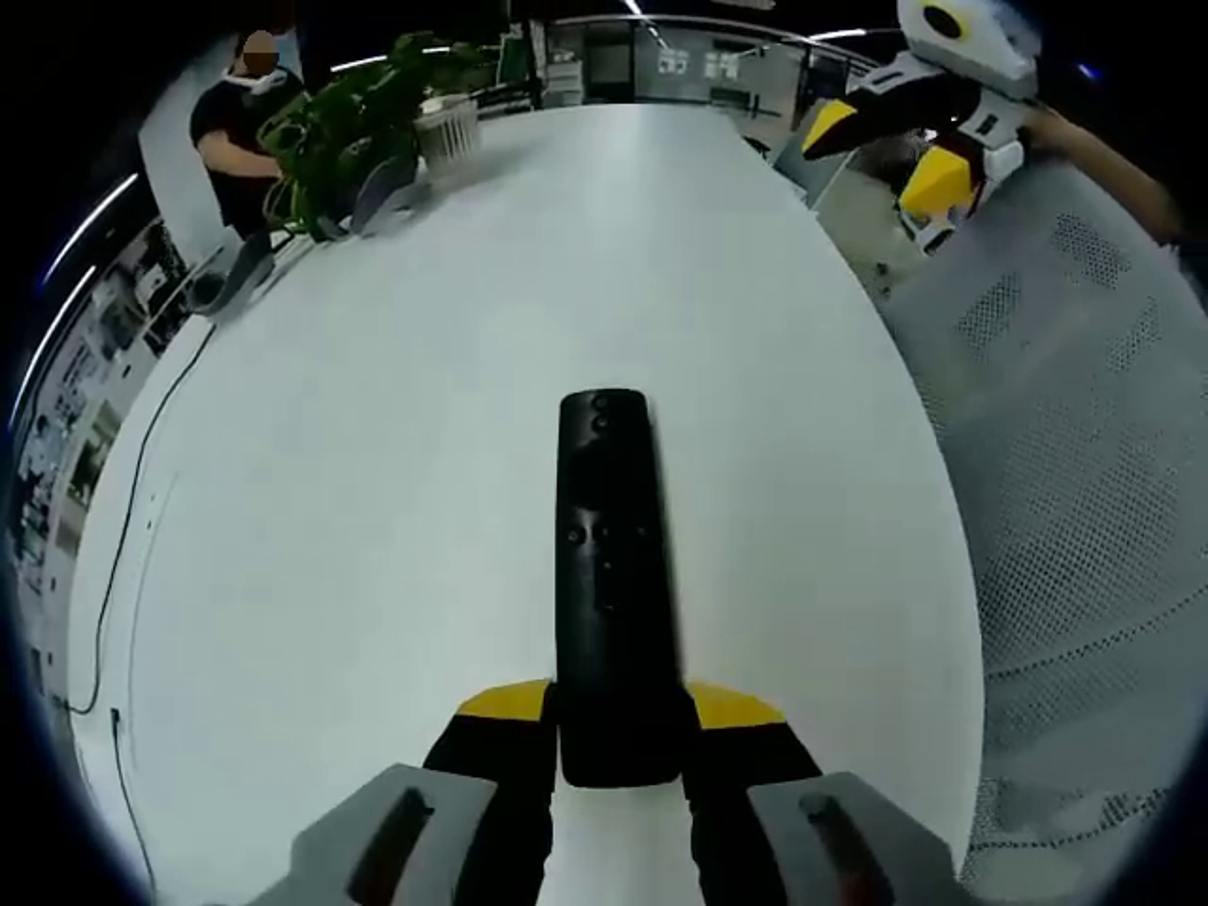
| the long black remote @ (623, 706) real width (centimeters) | 3.5 |
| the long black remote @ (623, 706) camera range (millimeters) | 101 |
